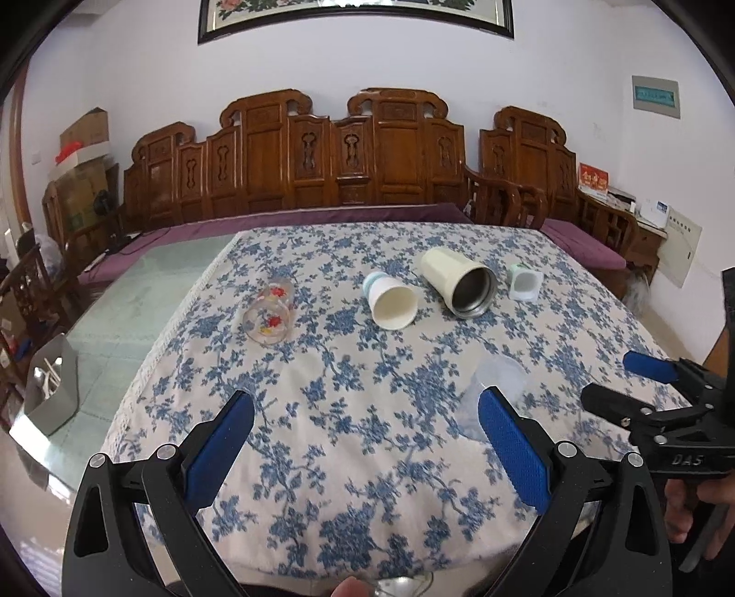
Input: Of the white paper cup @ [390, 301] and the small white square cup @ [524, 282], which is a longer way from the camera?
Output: the small white square cup
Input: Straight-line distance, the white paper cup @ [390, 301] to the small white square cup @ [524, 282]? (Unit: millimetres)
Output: roughly 271 mm
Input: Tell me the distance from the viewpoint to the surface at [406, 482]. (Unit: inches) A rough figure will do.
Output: roughly 9 in
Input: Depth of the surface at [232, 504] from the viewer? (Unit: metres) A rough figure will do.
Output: roughly 0.20 m
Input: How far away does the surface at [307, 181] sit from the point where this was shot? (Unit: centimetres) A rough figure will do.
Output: roughly 131 cm
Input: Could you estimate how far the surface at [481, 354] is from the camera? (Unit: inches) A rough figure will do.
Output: roughly 15 in
